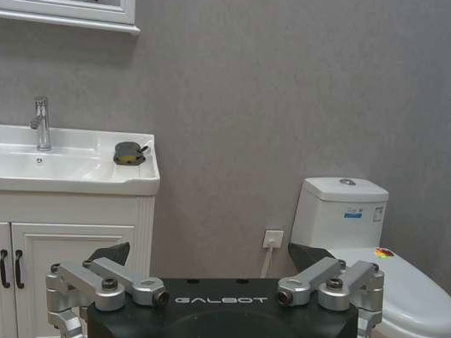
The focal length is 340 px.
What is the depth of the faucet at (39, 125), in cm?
122.8
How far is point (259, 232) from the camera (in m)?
1.574
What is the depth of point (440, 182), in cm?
162.6
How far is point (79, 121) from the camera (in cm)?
129.1
